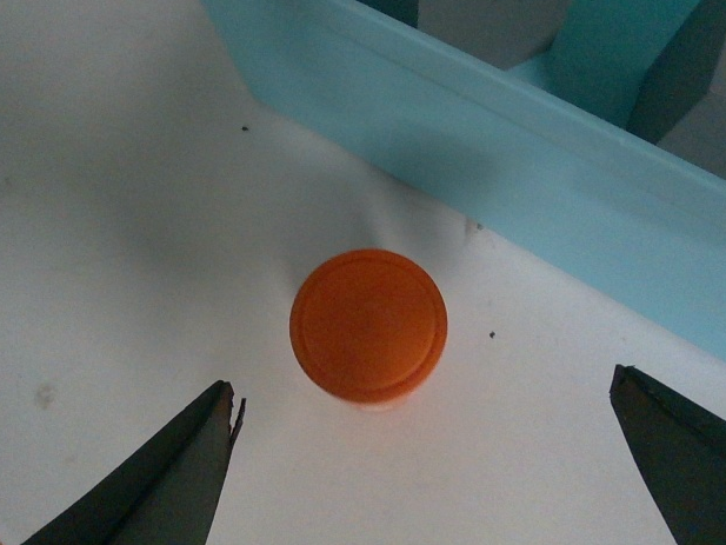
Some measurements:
Between pixel (430, 154) and the orange cylinder located at (368, 324), what's the distance? ~0.095 meters
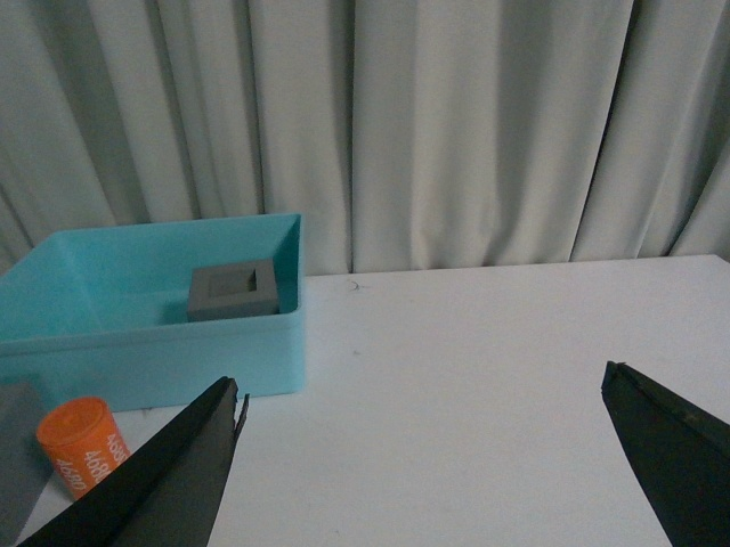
Between pixel (163, 164) and the orange cylinder located at (76, 446), what's the distance? ~0.349 meters
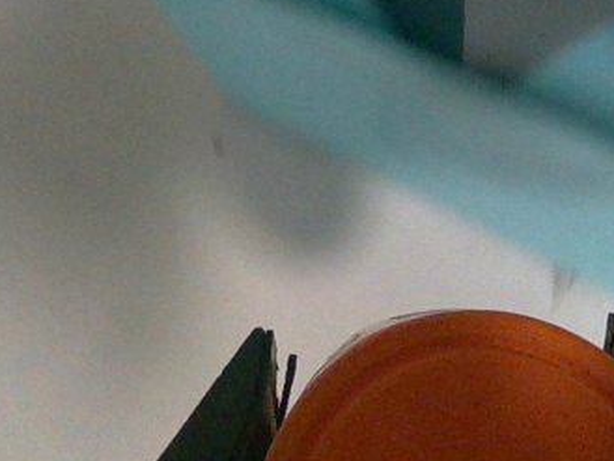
Between pixel (114, 312) and pixel (232, 211), what's the distance? ~0.056 meters
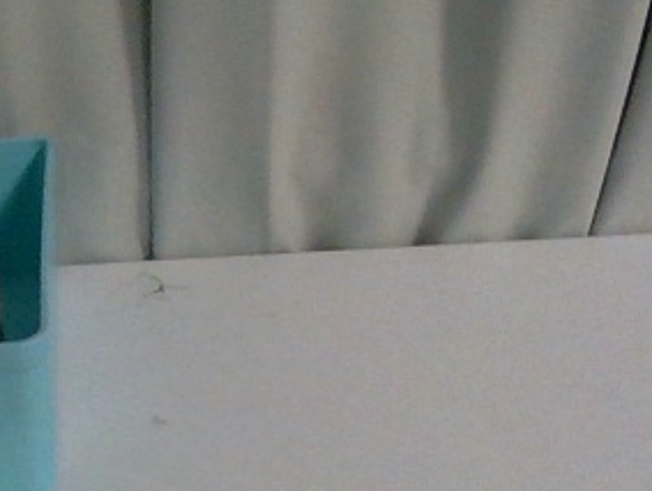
Between pixel (560, 114) and pixel (224, 169), what's the distance? ~0.227 meters
